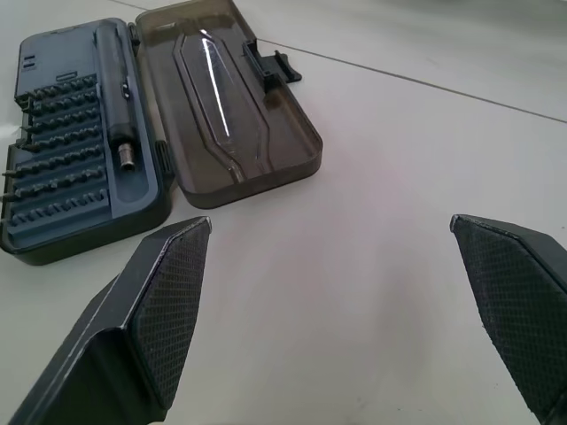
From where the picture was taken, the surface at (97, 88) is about 22.6 centimeters away.
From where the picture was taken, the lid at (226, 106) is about 22.4 centimeters away.
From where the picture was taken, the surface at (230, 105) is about 22.5 centimeters away.
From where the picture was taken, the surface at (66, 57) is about 25.7 centimeters away.
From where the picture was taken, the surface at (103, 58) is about 23.9 centimeters away.
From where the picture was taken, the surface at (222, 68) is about 24.8 centimeters away.
